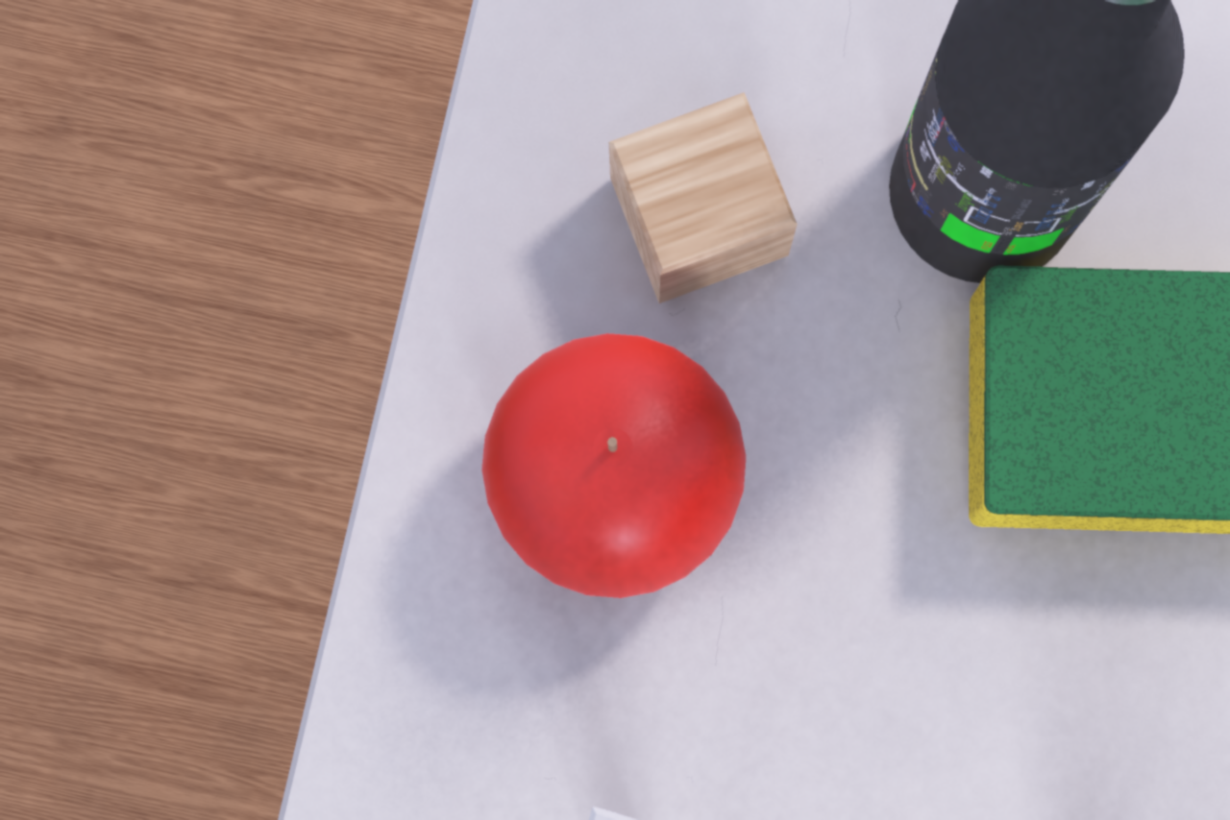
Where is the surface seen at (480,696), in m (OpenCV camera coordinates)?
(-0.040, 0.086, 0.698)

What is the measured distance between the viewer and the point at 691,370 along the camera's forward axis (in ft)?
2.162

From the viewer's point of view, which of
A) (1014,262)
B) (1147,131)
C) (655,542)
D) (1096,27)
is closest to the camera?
(1096,27)

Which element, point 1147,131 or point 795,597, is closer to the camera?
point 1147,131

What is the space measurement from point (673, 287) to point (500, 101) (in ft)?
0.280

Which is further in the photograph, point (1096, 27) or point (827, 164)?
point (827, 164)

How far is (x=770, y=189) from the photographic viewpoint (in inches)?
26.72

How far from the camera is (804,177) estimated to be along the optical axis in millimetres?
723

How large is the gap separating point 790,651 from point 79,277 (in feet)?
3.463

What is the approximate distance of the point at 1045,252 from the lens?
2.257 feet

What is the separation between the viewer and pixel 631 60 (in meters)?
0.730

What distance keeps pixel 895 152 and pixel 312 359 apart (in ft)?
3.152

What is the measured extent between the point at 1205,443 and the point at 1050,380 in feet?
0.156

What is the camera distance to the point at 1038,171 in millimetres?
590

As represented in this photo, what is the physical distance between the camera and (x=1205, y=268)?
2.353ft

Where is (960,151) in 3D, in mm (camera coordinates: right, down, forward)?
(91, -68, 610)

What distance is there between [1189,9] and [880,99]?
0.102 m

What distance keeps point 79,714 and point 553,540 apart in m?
1.028

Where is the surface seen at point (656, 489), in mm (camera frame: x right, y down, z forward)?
(12, 22, 639)

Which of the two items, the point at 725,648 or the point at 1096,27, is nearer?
the point at 1096,27

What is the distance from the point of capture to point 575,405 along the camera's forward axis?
2.109 feet

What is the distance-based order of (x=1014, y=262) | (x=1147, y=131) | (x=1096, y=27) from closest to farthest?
(x=1096, y=27) → (x=1147, y=131) → (x=1014, y=262)

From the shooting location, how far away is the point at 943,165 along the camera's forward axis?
2.074 feet
